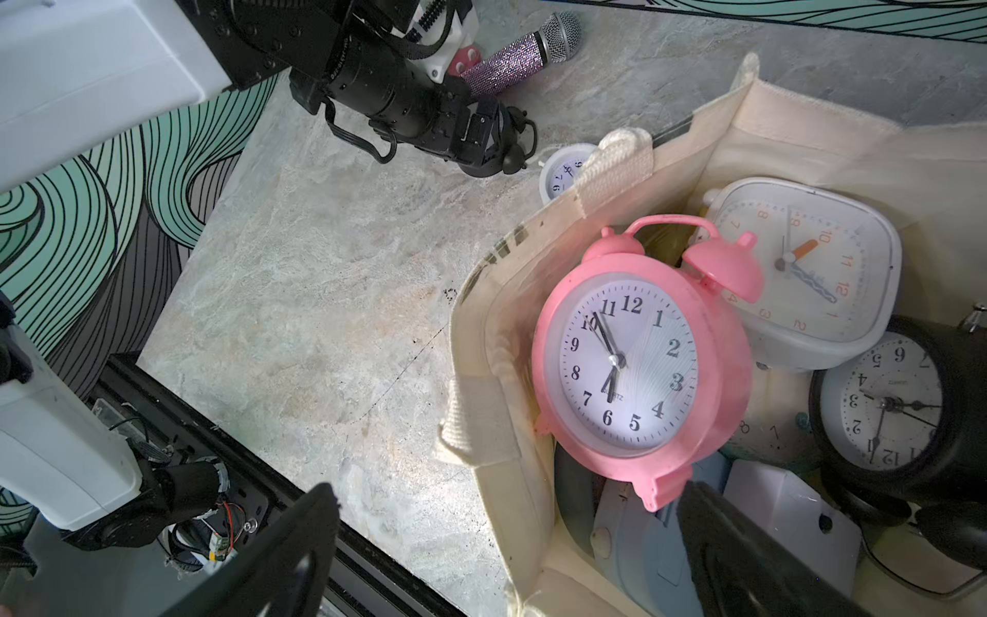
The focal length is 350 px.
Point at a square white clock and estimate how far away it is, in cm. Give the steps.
Location: (812, 267)
Endpoints: (793, 182), (834, 366)
Size in pixels = sqrt((834 - 793)^2 + (366 - 182)^2) = 189 px
Physical size ≈ 9.6 cm
Depth = focal length * physical size / size in pixels = 350 * 9.6 / 189 = 17.8 cm
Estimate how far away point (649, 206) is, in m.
0.210
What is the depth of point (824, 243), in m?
0.187
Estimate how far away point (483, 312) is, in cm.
17.8
